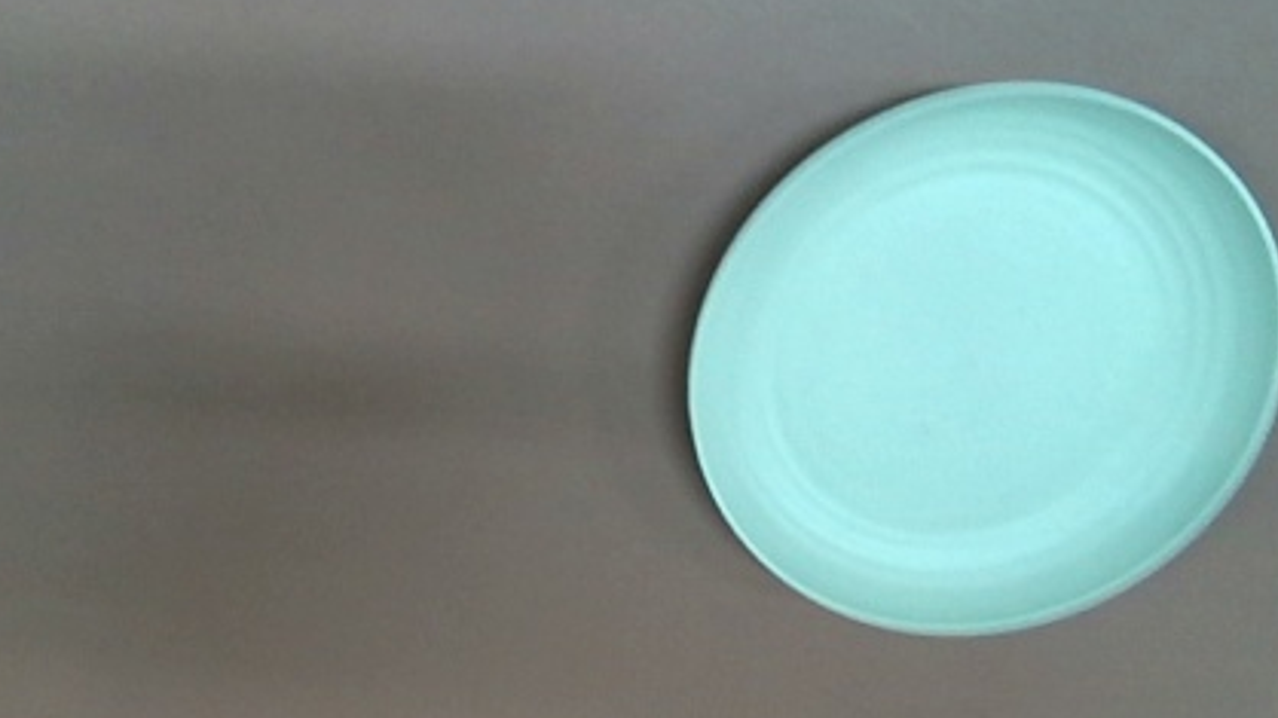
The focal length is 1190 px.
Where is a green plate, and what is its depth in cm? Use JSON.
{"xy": [995, 331], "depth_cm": 47.7}
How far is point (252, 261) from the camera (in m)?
0.50
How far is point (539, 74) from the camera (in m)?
0.46
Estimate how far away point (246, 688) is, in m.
0.59
